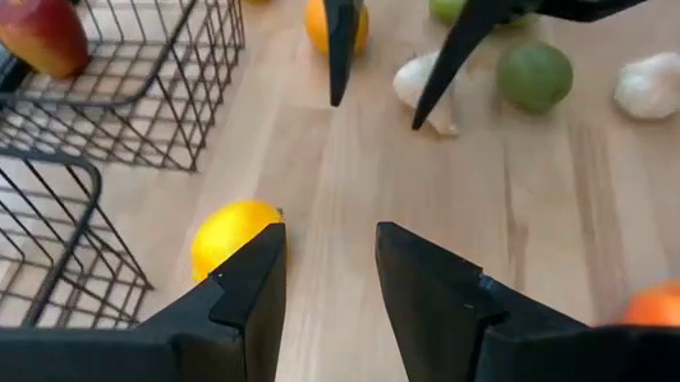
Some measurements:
direction to move the red apple to reach the lemon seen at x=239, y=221, left or right: right
Direction to move the gripper sideways, toward the whitish bulb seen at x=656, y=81: right.
The whitish bulb is the target; the vertical direction the lemon needs to travel in the image is up.
Considering only the image's vertical axis, the way the whitish bulb lies from the red apple is down.
